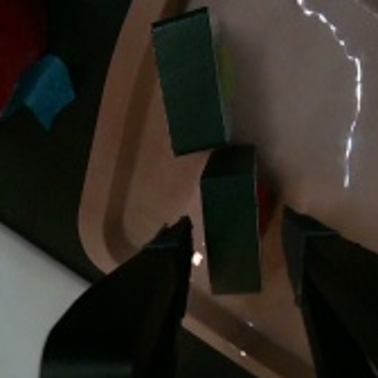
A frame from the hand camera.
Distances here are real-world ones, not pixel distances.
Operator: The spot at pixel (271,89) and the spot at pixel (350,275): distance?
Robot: 8.0 cm.
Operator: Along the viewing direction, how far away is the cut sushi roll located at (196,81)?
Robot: 12.6 cm.
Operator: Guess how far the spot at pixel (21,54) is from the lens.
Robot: 14.3 cm.
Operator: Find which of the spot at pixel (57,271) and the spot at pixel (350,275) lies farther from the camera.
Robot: The spot at pixel (57,271).
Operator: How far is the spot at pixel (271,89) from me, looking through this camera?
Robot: 15.0 cm.
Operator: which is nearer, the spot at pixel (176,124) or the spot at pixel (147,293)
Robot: The spot at pixel (147,293).
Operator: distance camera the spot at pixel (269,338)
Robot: 18.0 cm.
